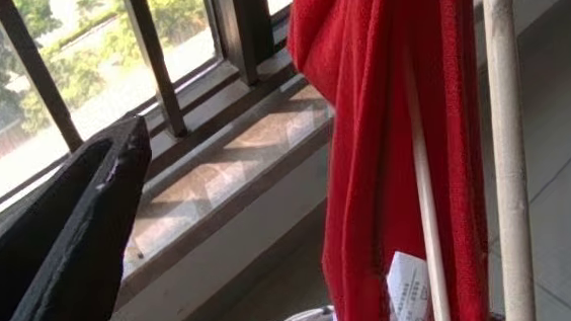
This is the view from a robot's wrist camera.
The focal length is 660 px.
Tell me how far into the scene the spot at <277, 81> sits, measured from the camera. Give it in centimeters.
Approximately 78.6 cm.

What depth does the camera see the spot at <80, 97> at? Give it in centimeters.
Approximately 67.9 cm.

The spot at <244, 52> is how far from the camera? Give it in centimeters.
Approximately 74.0 cm.

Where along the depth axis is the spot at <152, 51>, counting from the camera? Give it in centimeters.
Approximately 65.6 cm.

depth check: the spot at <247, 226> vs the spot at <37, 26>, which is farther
The spot at <247, 226>.

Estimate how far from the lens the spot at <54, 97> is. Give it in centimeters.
Approximately 62.0 cm.

